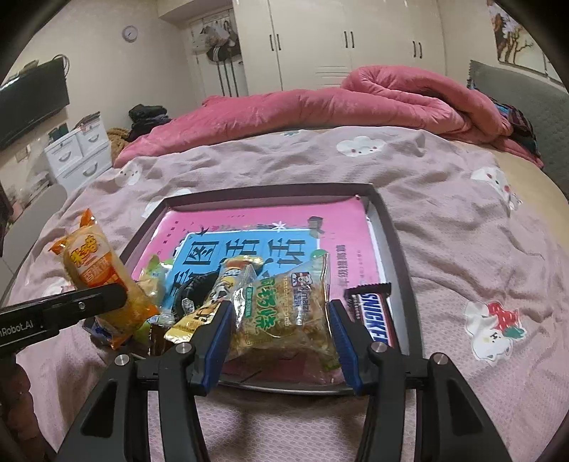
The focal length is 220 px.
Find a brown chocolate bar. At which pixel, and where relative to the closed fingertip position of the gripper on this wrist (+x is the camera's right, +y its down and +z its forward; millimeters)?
[373,316], offset (64, 11, 11)

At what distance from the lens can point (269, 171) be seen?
1.117ft

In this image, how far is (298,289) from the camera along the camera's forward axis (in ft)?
0.356

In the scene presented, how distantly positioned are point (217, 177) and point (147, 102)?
2423mm

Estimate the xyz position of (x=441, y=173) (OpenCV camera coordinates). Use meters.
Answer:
(0.260, -0.122, 0.271)

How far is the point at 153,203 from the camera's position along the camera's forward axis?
13.32 inches

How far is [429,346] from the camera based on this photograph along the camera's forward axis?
13.0 centimetres

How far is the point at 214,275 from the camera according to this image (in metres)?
0.182

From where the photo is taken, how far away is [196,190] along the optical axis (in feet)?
1.141

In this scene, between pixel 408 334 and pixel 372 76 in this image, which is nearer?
pixel 408 334

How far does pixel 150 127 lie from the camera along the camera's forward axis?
150.4 centimetres

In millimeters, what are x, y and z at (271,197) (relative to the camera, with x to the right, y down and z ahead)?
(-14, -66, 280)

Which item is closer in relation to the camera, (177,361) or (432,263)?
(177,361)

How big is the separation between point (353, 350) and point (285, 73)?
263.3 cm

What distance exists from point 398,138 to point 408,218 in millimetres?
240

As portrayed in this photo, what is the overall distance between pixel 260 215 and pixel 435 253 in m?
0.207

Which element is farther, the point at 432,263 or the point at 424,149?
the point at 424,149

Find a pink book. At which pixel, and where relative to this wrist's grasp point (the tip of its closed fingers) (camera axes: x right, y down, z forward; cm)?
(248,227), offset (-4.1, -6.1, 13.0)

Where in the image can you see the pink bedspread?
(462, 248)

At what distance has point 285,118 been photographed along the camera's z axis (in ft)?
1.872
